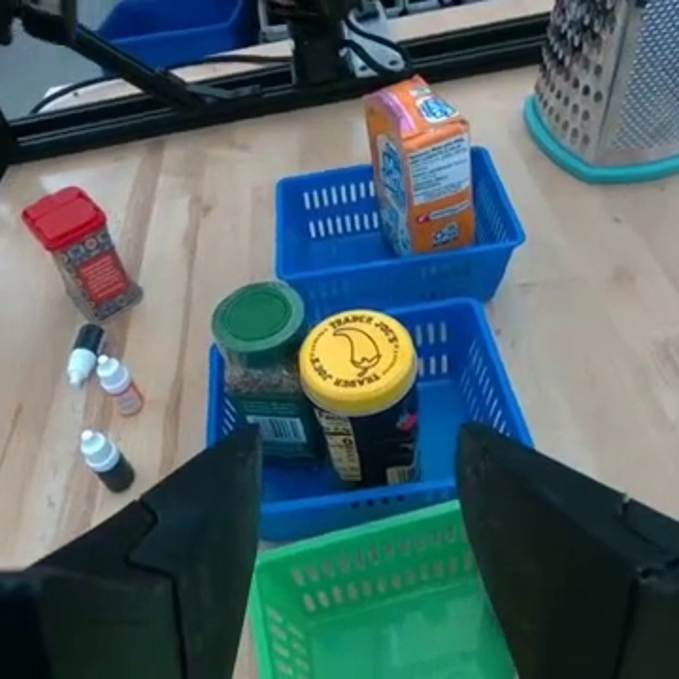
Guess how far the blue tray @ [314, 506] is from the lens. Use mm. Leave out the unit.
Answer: 271
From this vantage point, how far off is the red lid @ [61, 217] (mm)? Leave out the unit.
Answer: 421
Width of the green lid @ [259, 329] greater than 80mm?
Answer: no
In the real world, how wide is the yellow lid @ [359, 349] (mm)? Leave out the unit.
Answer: 48
